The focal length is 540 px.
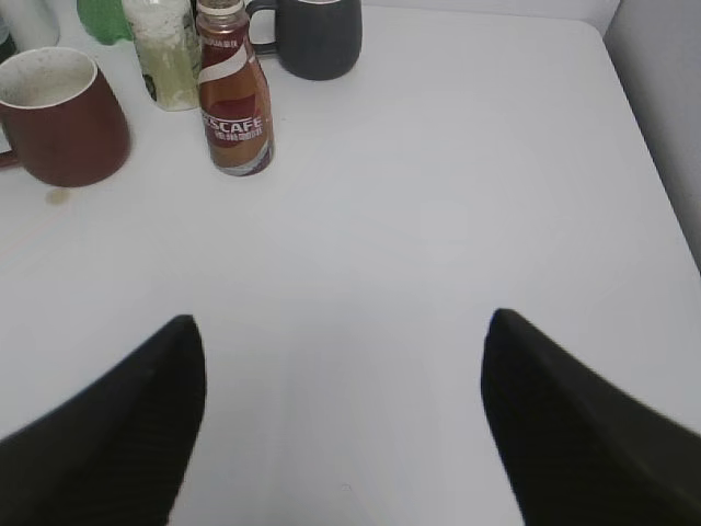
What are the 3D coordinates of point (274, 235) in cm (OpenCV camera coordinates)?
(-6.2, -0.6, 42.2)

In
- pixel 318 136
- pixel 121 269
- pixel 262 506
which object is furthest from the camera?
pixel 318 136

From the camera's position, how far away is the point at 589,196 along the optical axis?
0.464 meters

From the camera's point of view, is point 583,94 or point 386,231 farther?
point 583,94

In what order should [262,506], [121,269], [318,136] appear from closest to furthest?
[262,506]
[121,269]
[318,136]

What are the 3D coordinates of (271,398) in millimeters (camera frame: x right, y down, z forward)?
(-52, 99, 344)

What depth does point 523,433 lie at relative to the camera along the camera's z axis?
9.6 centimetres

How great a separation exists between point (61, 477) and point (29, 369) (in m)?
0.338

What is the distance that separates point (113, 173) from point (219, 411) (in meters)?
0.231

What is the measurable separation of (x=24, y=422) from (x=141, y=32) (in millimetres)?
303

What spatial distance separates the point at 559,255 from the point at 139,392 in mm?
392

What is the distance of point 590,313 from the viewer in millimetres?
394

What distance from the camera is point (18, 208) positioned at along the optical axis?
427 mm

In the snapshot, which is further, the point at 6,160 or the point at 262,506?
the point at 6,160

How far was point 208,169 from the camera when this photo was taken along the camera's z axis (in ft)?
1.516

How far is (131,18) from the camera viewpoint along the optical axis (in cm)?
43.3

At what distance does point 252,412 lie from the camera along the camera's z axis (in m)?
0.339

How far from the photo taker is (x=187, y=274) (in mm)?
397

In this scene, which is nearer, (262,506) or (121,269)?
(262,506)

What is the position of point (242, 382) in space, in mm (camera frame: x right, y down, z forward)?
(-72, 91, 350)

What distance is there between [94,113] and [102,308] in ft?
0.489

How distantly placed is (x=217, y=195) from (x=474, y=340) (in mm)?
234

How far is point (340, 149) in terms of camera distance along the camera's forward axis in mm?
484
